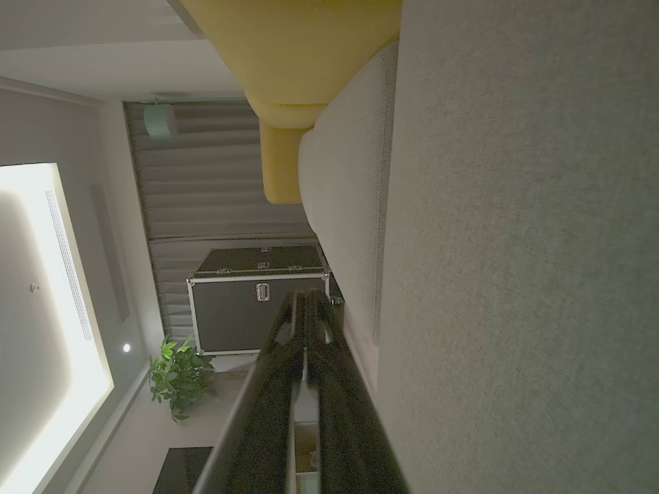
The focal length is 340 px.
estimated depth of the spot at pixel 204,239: 373 centimetres
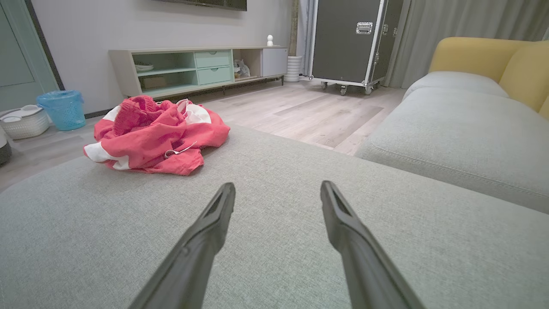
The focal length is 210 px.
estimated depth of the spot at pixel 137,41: 179 centimetres
